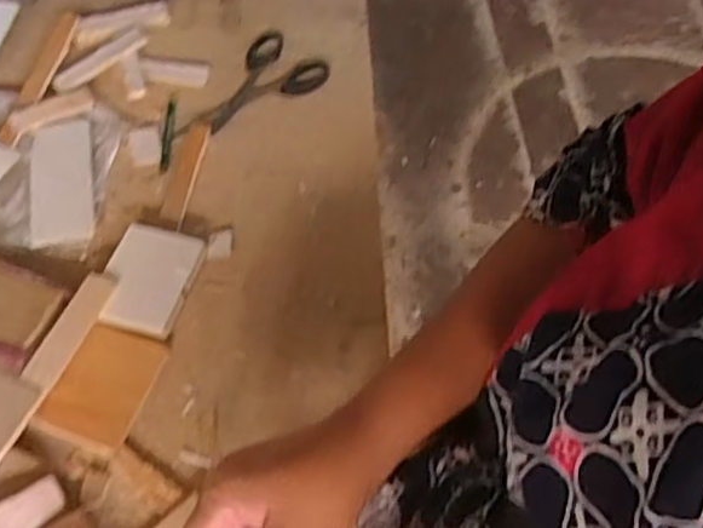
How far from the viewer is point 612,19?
183.6 cm

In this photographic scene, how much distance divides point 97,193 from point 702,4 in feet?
5.568

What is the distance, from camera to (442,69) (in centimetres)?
179.6

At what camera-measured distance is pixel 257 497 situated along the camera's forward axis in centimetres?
36.7

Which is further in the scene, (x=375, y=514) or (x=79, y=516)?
(x=79, y=516)

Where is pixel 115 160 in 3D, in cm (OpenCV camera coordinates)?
(-20.2, -8.9, 63.8)

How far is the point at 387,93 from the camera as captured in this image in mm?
1726

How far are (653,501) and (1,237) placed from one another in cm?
52.9

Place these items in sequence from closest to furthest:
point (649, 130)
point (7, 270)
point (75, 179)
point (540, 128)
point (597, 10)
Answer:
point (649, 130) → point (7, 270) → point (75, 179) → point (540, 128) → point (597, 10)

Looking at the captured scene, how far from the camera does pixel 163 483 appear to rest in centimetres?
48.6

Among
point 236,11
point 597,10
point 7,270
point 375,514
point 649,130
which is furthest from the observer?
point 597,10

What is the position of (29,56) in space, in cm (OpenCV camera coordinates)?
(-33.0, -21.3, 76.1)

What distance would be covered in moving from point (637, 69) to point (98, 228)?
1.464m

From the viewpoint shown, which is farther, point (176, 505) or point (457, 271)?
point (457, 271)

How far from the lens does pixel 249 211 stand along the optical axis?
610mm

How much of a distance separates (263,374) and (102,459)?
0.121 m

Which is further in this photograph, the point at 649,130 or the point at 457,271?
the point at 457,271

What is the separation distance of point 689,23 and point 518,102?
1.541 feet

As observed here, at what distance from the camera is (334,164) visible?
2.074ft

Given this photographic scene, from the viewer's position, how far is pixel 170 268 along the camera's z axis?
0.565m

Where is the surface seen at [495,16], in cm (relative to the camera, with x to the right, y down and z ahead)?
(36.0, -62.0, 189.9)

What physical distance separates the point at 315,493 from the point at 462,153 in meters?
1.336

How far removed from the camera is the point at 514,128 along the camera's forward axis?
164.6 cm
